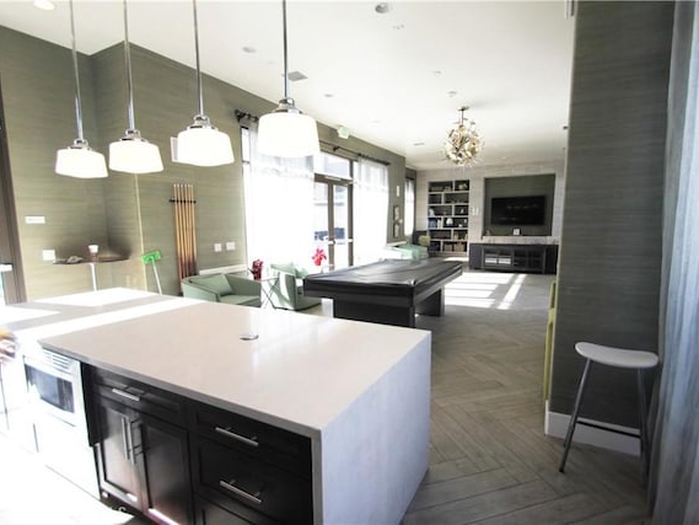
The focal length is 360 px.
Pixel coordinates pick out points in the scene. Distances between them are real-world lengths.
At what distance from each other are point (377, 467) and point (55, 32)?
4.69m

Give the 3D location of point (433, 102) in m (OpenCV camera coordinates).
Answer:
(1.27, -2.41, 5.35)

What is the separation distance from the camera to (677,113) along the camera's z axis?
1647mm

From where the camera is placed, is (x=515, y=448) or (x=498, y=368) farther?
(x=498, y=368)

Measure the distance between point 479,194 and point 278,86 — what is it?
814cm

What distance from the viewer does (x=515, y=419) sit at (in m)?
2.52

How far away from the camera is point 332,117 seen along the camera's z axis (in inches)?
243

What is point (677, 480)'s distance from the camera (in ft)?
4.79

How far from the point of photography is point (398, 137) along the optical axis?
7637 millimetres

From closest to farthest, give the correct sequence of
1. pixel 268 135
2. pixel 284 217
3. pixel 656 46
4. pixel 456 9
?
pixel 268 135 → pixel 656 46 → pixel 456 9 → pixel 284 217

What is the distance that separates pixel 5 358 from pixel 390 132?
6682 mm

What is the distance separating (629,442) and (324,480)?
2111 mm

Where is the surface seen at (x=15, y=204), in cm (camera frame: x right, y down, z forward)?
(-320, -55, 350)

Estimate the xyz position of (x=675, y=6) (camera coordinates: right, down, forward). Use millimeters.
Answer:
(1636, -1283, 1750)

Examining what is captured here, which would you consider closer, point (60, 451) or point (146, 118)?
point (60, 451)

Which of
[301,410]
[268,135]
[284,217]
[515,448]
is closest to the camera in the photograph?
[301,410]

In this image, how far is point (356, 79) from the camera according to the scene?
448cm

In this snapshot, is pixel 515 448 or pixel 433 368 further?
pixel 433 368

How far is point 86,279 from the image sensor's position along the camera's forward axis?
13.5ft

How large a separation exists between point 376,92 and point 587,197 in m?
3.67

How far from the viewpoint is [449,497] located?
1836 millimetres

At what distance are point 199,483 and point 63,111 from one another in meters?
4.16

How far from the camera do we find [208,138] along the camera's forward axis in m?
1.76
